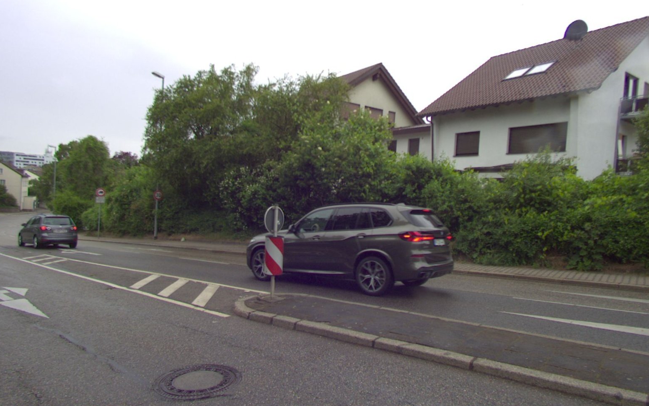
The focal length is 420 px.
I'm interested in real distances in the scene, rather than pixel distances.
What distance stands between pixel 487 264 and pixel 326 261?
3.06 meters

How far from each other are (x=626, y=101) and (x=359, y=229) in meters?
19.0

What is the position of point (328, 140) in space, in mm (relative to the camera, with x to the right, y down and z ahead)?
(171, -2630, 18077)

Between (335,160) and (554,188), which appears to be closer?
(554,188)

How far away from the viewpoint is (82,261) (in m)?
13.9

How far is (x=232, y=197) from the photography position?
2175 centimetres

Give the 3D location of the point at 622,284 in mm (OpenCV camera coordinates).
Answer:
(6794, 1812, 9846)

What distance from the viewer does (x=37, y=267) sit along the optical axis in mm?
11977

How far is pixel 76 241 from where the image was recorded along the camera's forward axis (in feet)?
61.6

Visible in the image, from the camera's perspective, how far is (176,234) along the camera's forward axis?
1003 inches

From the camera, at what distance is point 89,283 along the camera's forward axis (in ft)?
29.7

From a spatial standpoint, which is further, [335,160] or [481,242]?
[335,160]

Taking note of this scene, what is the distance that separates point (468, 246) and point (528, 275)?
508cm

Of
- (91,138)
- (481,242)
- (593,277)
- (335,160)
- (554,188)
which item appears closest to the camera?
(481,242)

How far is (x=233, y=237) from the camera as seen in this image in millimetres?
21605

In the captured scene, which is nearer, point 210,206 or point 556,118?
point 556,118

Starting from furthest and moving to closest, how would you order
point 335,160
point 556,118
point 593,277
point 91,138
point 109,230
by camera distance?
point 91,138 > point 109,230 > point 556,118 > point 335,160 > point 593,277

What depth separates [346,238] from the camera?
27.6 ft

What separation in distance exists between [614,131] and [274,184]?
17093mm

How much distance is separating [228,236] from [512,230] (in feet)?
46.8

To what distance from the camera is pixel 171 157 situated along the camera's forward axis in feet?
73.4

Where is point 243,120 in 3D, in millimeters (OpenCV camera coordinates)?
(-4468, -4378, 22763)

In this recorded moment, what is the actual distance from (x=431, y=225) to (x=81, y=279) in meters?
8.00
